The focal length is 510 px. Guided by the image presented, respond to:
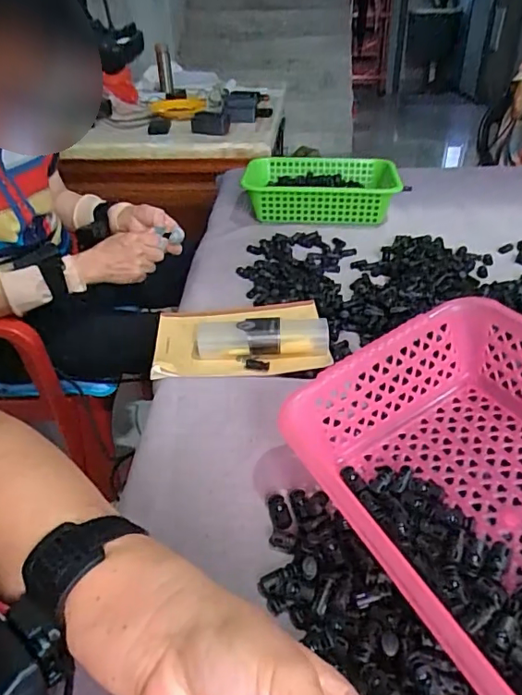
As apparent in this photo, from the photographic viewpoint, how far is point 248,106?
2.056 meters

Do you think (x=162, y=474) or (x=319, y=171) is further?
(x=319, y=171)

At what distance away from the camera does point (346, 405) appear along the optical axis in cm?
44.6

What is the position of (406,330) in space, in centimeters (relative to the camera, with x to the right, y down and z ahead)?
(12.6, -1.5, 44.5)

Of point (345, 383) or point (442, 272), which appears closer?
point (345, 383)

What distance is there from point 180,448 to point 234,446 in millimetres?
50

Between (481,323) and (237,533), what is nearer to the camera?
(237,533)

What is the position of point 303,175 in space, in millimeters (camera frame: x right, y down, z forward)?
(92, -372, 1101)

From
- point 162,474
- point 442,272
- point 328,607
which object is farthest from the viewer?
point 442,272

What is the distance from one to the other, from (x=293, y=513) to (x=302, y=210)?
695mm

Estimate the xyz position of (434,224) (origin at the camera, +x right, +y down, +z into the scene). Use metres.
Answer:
(0.347, -0.246, 1.016)

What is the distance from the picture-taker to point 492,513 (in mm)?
382

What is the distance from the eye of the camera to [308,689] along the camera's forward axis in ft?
0.645

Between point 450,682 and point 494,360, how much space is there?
0.848ft

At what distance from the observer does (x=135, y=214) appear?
930mm

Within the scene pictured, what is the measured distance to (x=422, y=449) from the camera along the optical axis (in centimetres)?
44.3

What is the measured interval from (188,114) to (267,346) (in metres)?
1.856

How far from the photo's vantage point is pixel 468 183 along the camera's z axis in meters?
1.215

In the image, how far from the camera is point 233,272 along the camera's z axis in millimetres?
842

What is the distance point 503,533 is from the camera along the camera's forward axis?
14.56 inches

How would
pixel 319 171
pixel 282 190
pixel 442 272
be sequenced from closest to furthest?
pixel 442 272, pixel 282 190, pixel 319 171

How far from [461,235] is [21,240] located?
805 millimetres

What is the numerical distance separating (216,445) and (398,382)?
0.590 ft
